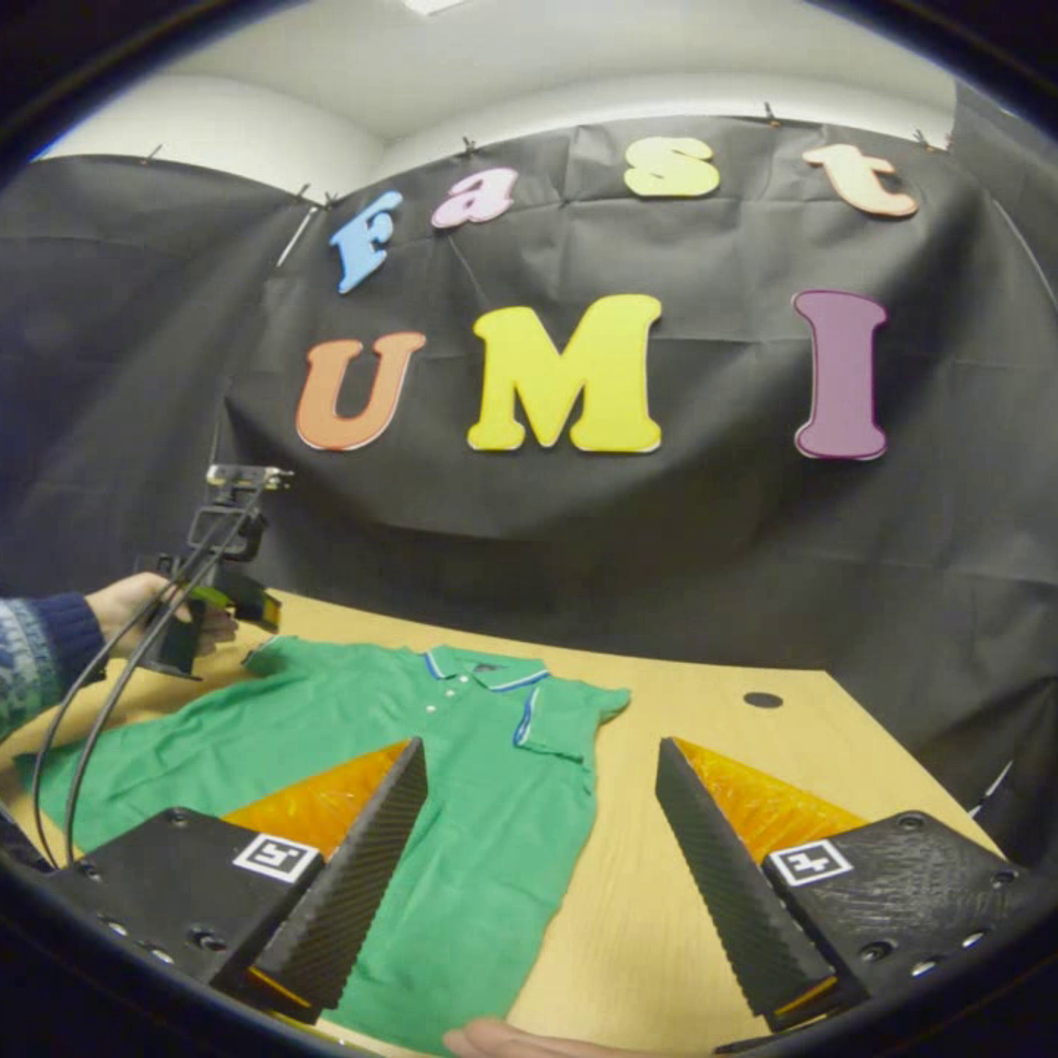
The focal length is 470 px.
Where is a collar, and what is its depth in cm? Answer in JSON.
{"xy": [501, 673], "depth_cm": 57.7}
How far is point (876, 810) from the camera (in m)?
0.265
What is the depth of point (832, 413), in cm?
56.8
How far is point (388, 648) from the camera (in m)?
0.635
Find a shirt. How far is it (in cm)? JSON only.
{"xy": [344, 695], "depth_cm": 46.6}
